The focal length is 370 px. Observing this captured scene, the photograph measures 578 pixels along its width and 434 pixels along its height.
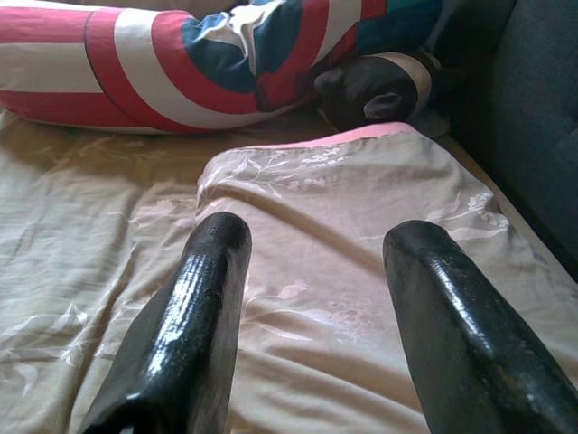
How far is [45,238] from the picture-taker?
0.511 m

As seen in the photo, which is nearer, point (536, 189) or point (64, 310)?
point (64, 310)

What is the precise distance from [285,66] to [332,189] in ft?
0.959

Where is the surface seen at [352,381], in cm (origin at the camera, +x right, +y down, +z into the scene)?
(4.7, 12.8, 28.8)

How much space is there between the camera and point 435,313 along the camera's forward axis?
0.073 metres

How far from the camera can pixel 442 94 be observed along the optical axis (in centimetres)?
73.9

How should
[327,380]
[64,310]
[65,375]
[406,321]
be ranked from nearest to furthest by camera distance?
[406,321] → [327,380] → [65,375] → [64,310]

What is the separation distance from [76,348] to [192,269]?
1.387 ft

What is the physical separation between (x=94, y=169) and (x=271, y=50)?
0.371 meters

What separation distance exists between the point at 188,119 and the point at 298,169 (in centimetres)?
27.0

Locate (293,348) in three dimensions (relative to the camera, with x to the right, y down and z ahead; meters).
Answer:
(0.000, 0.110, 0.308)

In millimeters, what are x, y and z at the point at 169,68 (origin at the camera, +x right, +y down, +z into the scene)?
(-203, -248, 589)

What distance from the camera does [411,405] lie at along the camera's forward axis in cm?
27.5

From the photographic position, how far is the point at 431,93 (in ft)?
2.232

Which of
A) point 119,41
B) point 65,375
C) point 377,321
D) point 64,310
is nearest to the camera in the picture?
point 377,321

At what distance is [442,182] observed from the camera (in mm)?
473

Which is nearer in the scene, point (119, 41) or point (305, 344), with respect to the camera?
point (305, 344)

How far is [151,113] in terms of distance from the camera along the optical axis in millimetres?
633

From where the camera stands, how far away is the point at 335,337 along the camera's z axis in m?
0.313

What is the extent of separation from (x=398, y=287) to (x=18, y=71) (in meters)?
0.742

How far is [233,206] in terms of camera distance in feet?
1.505

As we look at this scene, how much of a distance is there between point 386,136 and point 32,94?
0.598 metres
